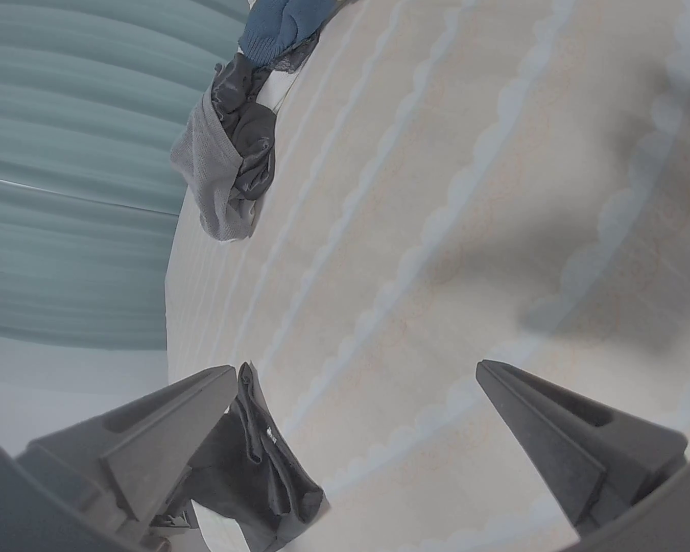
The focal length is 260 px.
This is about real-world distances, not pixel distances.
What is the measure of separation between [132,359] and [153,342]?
10.81 inches

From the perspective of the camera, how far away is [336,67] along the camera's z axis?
0.775ft

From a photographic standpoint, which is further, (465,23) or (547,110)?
(465,23)

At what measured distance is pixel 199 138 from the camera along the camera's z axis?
0.294 metres

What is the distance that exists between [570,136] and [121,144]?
5.606ft

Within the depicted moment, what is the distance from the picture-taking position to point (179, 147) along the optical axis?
12.54 inches

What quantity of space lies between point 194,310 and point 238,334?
0.350 m

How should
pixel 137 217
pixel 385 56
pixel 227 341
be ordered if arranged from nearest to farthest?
pixel 385 56 < pixel 227 341 < pixel 137 217

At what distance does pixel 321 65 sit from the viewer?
0.856ft

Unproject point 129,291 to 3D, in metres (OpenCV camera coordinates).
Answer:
(-1.652, 0.172, 1.708)

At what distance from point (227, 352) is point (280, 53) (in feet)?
1.538

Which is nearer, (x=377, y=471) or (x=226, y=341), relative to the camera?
(x=377, y=471)

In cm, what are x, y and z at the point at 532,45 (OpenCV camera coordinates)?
(10.8, -12.6, 9.4)

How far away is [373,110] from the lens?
0.191 metres

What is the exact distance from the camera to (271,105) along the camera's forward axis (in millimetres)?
341

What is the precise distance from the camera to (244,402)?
311 mm

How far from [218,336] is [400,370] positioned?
39.8cm

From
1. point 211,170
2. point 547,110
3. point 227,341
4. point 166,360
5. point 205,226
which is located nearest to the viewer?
point 547,110

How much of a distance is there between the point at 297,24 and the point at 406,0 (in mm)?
169

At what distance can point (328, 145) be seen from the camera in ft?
0.774

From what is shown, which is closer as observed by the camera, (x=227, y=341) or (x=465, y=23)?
(x=465, y=23)

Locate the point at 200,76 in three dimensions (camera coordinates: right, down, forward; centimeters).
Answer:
(-74.0, -97.3, 99.4)

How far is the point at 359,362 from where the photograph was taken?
191 mm
